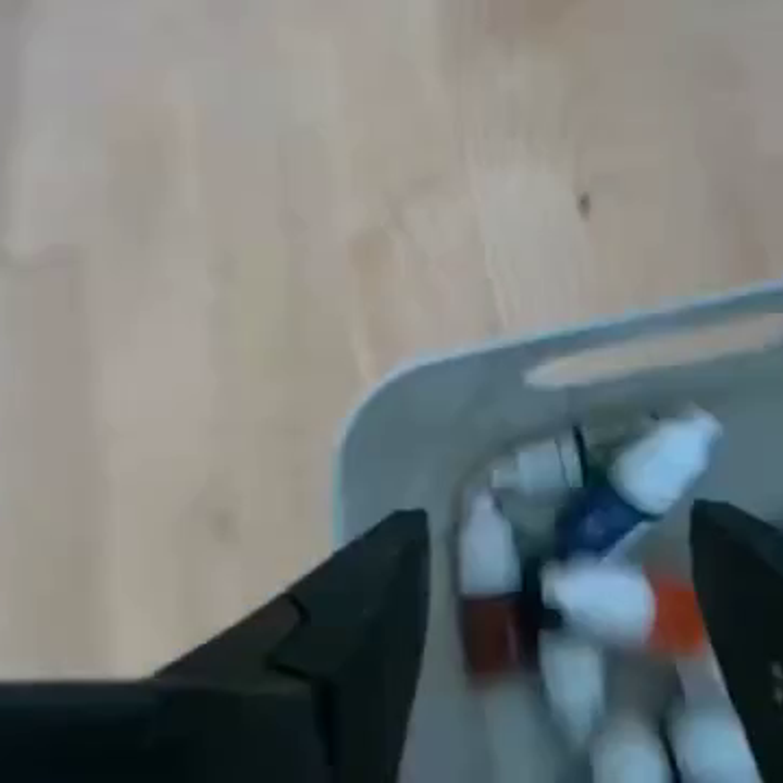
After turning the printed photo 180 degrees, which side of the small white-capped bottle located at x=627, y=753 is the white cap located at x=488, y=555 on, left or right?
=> right
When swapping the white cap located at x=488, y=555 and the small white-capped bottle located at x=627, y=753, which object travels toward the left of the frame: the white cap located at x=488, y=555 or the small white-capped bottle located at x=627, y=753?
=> the small white-capped bottle
